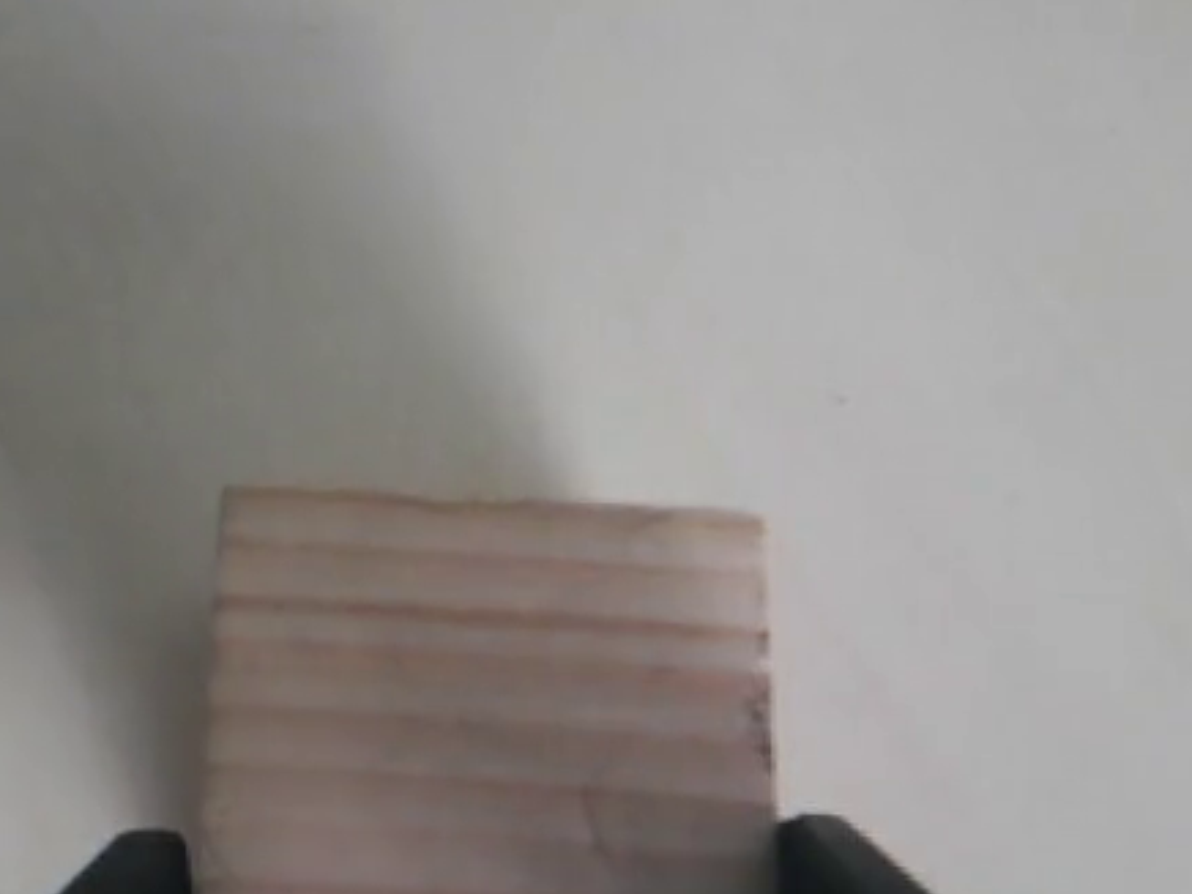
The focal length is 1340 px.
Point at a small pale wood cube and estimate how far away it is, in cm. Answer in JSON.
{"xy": [482, 843], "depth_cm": 11.1}
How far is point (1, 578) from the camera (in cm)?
16.1
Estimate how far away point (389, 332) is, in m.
0.175
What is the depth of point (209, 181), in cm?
17.7
